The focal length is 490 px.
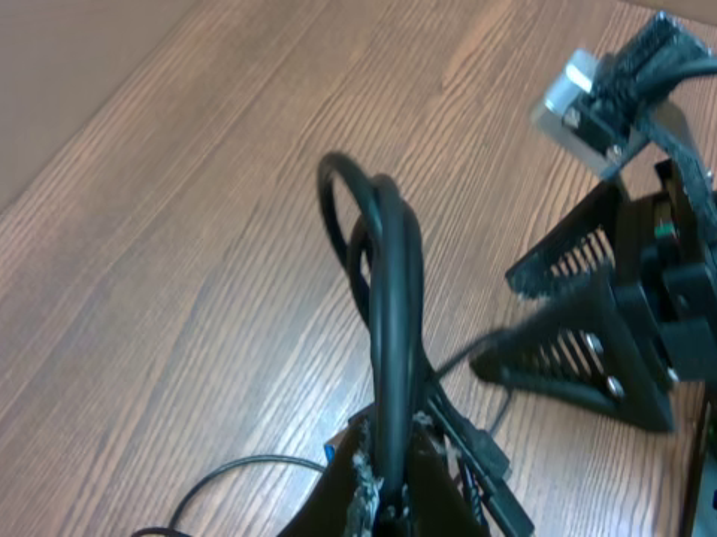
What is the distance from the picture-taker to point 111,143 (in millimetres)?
607

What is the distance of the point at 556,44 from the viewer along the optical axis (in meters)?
0.63

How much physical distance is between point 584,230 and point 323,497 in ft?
0.71

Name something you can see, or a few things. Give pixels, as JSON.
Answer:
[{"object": "cables", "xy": [392, 284]}]

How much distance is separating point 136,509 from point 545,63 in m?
0.67

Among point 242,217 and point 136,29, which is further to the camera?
point 136,29

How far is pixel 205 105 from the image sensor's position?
2.047 feet

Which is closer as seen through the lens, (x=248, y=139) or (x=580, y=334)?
(x=580, y=334)

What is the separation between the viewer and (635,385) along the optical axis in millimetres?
170

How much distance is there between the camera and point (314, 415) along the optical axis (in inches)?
17.62

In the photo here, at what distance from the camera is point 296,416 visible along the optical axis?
448 millimetres

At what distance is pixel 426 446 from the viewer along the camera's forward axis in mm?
78

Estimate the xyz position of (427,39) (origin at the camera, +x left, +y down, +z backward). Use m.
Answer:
(-0.095, -0.310, -0.649)

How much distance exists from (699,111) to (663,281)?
0.56m

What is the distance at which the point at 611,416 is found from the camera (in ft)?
0.61

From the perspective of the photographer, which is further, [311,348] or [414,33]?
[414,33]

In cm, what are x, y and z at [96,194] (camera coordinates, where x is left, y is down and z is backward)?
(29.7, -8.4, -57.5)

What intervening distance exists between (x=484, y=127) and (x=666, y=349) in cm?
46.2
